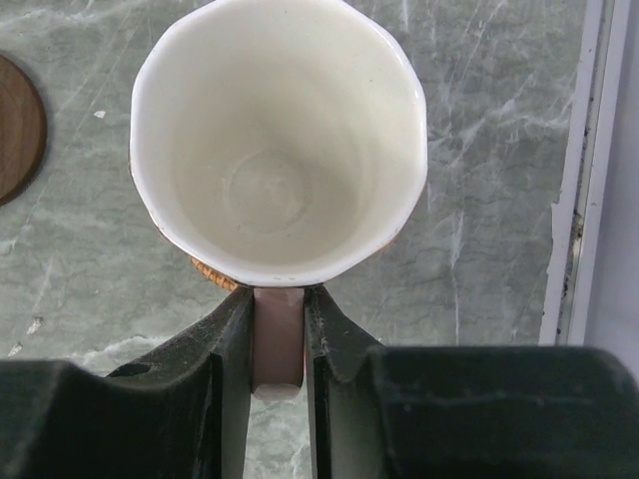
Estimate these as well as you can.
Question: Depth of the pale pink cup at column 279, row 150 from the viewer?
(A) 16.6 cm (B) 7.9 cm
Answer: (A) 16.6 cm

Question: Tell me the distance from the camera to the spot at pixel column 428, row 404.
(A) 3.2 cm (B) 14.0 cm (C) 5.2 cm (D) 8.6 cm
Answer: (A) 3.2 cm

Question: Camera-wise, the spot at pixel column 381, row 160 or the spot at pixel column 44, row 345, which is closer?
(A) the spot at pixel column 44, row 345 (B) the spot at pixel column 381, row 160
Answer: (B) the spot at pixel column 381, row 160

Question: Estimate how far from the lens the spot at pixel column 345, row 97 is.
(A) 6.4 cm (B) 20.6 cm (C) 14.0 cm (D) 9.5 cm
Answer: (C) 14.0 cm

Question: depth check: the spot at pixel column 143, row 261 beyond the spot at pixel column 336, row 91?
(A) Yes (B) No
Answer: (A) Yes

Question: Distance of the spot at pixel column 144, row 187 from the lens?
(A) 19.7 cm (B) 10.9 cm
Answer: (B) 10.9 cm

